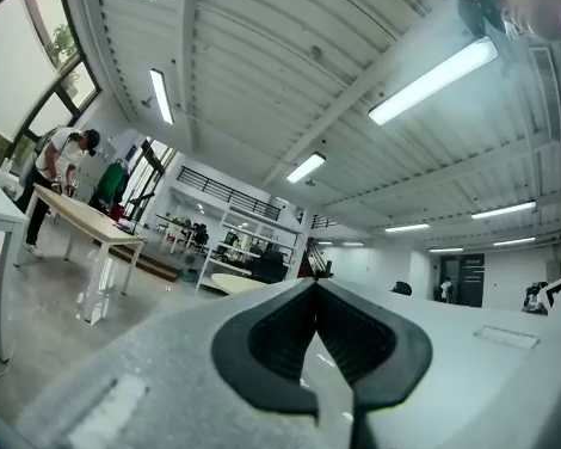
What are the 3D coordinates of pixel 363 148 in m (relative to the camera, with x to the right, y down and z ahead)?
(1.207, -1.101, 2.303)

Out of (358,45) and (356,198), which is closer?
(358,45)

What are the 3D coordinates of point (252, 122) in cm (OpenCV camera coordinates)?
(-49.0, -159.6, 259.4)

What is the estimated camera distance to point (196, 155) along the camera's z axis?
4123 mm

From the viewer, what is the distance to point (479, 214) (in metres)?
2.108

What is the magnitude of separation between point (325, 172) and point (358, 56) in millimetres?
2317

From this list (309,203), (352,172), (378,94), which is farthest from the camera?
(309,203)

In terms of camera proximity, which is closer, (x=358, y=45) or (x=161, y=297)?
(x=358, y=45)

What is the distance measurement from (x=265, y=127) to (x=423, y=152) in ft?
7.917

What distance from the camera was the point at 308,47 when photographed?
1.184 meters

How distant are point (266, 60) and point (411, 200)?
3.646m

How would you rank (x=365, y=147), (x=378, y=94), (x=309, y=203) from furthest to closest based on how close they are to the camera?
(x=309, y=203), (x=365, y=147), (x=378, y=94)

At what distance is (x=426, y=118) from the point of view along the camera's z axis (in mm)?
1387

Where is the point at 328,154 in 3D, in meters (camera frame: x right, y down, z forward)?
(0.786, -1.151, 2.750)

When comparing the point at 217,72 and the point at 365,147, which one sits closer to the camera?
the point at 217,72

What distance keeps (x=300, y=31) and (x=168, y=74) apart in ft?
7.148

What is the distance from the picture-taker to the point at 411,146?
6.143 ft

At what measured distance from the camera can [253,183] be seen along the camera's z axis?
14.966 ft

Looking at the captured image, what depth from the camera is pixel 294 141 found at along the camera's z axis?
106.93 inches

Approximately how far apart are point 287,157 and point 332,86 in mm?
1559

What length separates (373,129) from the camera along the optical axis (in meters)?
1.884

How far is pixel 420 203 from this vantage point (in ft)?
10.358

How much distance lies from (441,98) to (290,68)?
64.31 inches
